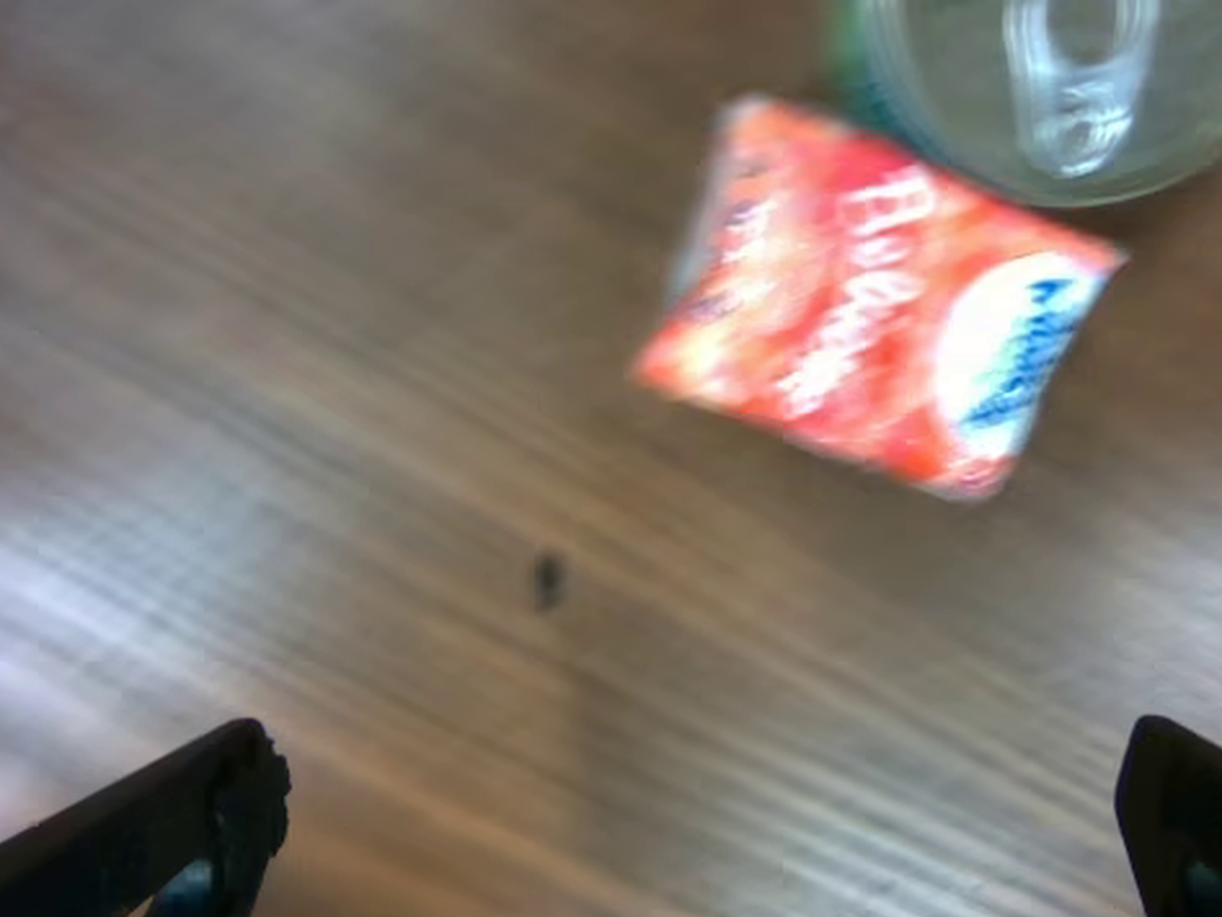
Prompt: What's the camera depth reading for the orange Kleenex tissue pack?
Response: 13.8 cm

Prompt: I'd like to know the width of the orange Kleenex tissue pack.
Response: 6.4 cm

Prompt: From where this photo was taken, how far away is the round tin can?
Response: 13.6 cm

